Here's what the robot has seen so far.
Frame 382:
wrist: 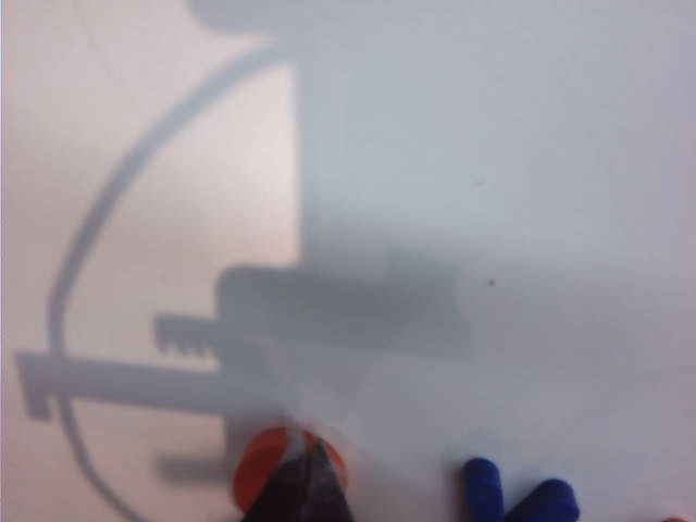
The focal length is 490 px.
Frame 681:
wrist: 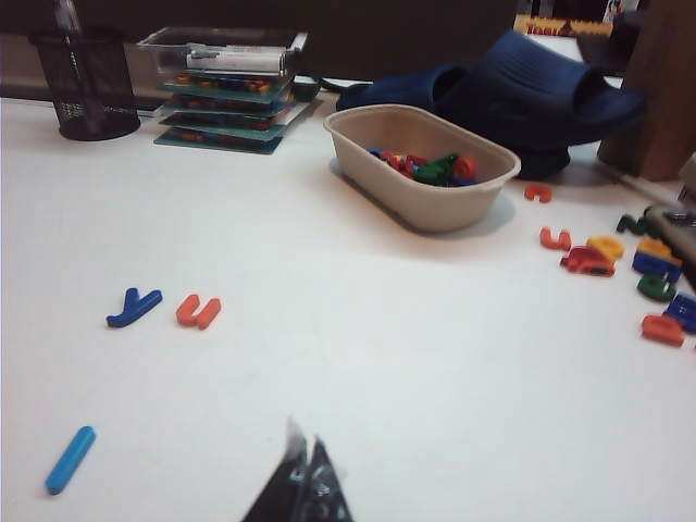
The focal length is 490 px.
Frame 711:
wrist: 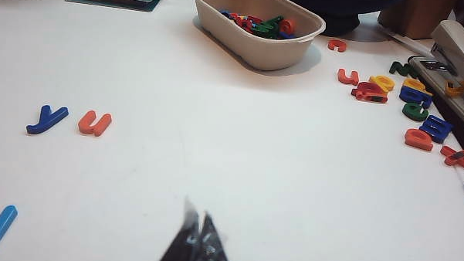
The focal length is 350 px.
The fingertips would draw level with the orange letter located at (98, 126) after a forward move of 0.17 meters.
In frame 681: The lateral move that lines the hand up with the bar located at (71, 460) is 0.12 meters to the left.
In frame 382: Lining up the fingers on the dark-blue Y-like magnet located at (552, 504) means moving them 0.05 meters to the right and 0.01 meters down.
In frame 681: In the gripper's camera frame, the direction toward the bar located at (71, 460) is down.
